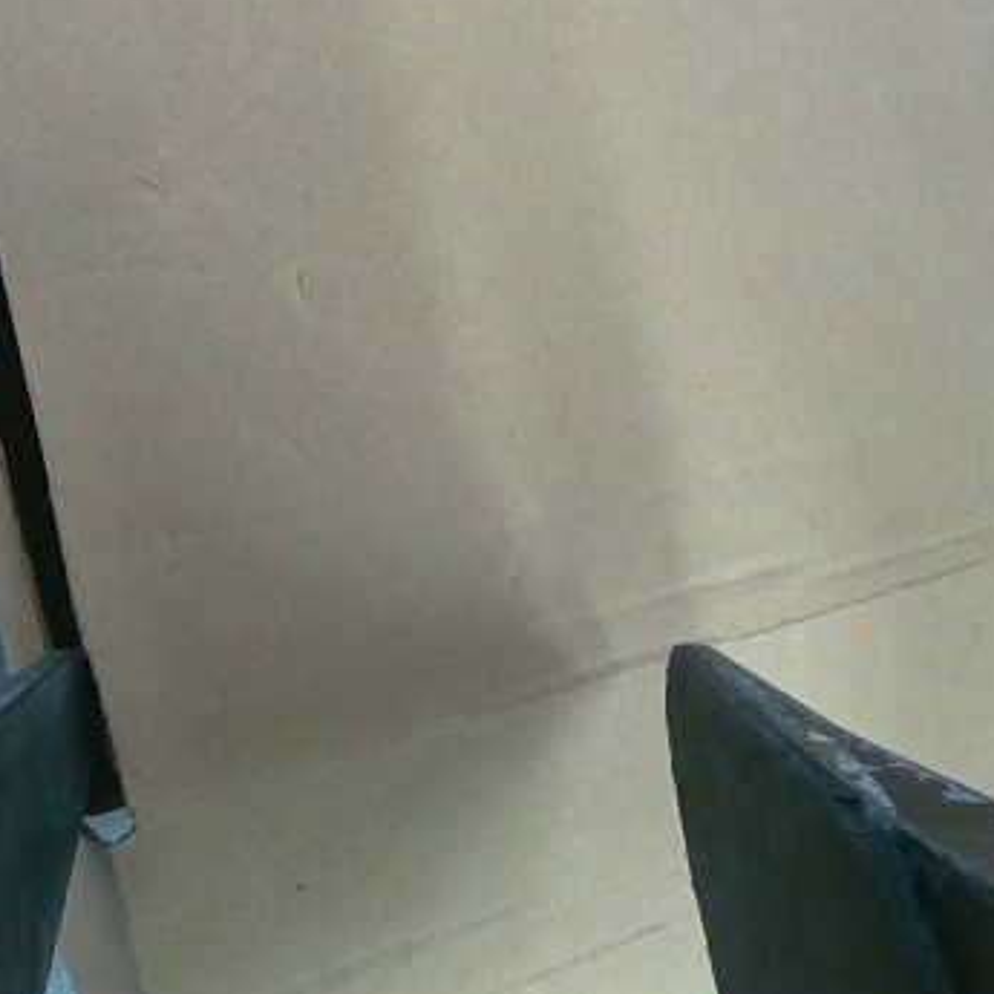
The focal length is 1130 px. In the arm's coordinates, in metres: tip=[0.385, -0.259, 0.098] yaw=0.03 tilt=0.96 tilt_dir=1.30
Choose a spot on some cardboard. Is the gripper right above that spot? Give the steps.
Cardboard: pixel (560, 257)
Spot straight below the gripper: (365, 673)
Offset right in the image ≈ 0.030 m
Offset up in the image ≈ 0.058 m
Image right, in the arm's axes = (cos(yaw), sin(yaw)) = (cos(0.03), sin(0.03)) = (1.000, 0.030)
Image up, in the arm's axes = (-sin(yaw), cos(yaw)) = (-0.030, 1.000)
Move = offset right · image right + offset up · image up = 0.030 · (1.000, 0.030) + 0.058 · (-0.030, 1.000) = (0.028, 0.059) m
New position = tip + move = (0.385, -0.259) + (0.028, 0.059) = (0.413, -0.200) m
Length of the move = √(0.028² + 0.059²) = 0.065 m
Lined up (within 0.02 m)? 0.065 ≥ 0.02, so no
